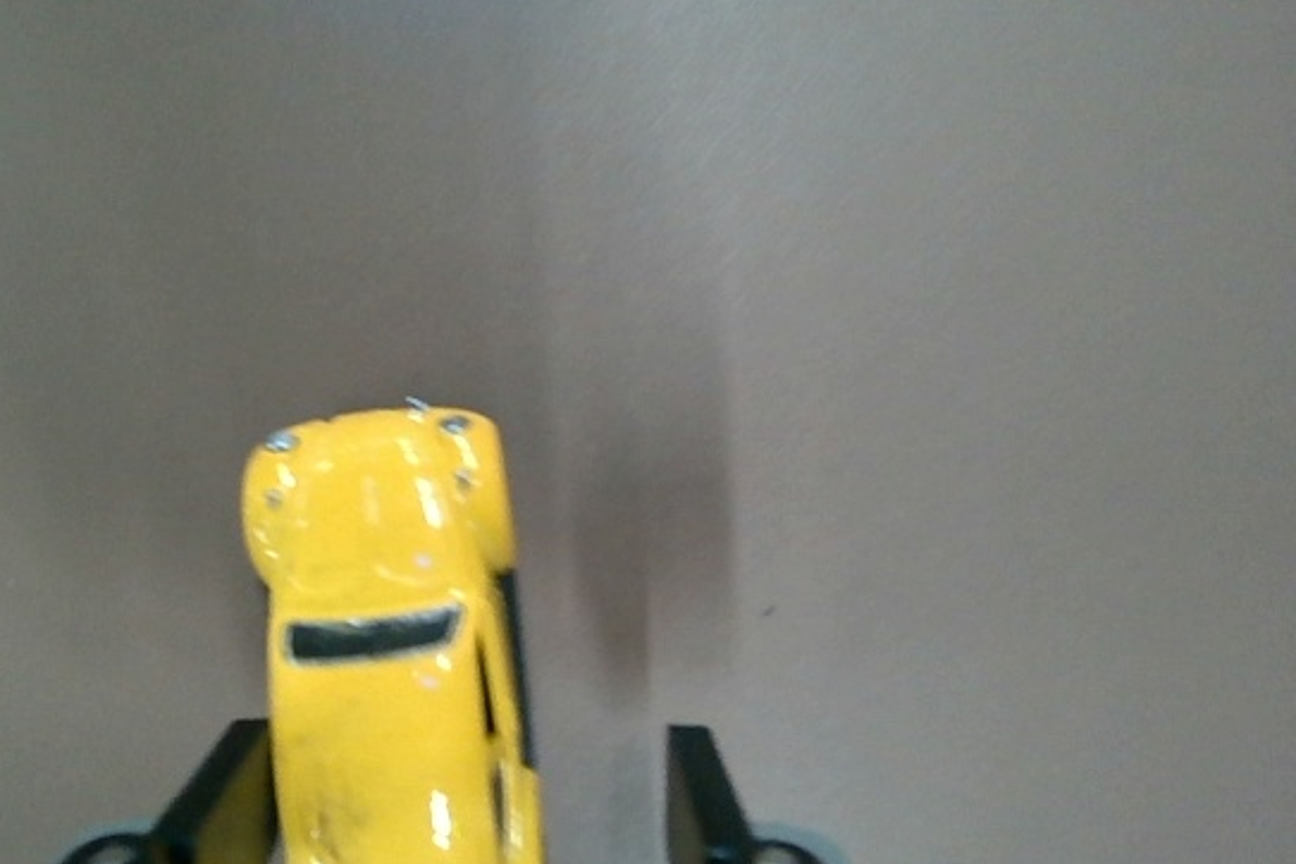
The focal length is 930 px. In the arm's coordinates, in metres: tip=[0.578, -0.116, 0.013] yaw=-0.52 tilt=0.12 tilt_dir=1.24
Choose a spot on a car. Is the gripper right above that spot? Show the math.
Car: at (385, 676)
Spot straight below the gripper: (477, 764)
Error right in the picture ≈ -0.009 m
Error up in the picture ≈ 0.025 m
Picture right, in the arm's axes = (cos(yaw), sin(yaw)) = (cos(-0.52), sin(-0.52)) = (0.868, -0.497)
Picture up, in the arm's axes = (-sin(yaw), cos(yaw)) = (0.497, 0.868)
Move = error right × picture right + error up × picture up = -0.009 × (0.868, -0.497) + 0.025 × (0.497, 0.868) = (0.005, 0.026) m
Target = tip + move = (0.578, -0.116) + (0.005, 0.026) = (0.583, -0.090) m
Length of the move = √(0.005² + 0.026²) = 0.026 m
Lined up (within 0.02 m)? 0.026 ≥ 0.02, so no
